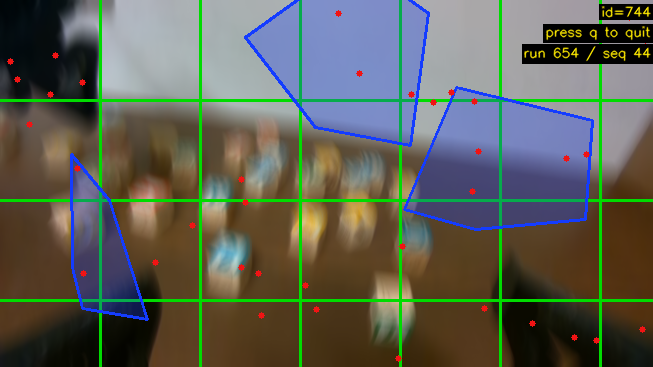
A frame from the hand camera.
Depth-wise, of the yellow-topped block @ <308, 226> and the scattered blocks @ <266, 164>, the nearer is the yellow-topped block.
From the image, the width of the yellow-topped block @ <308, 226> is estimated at 35 mm.
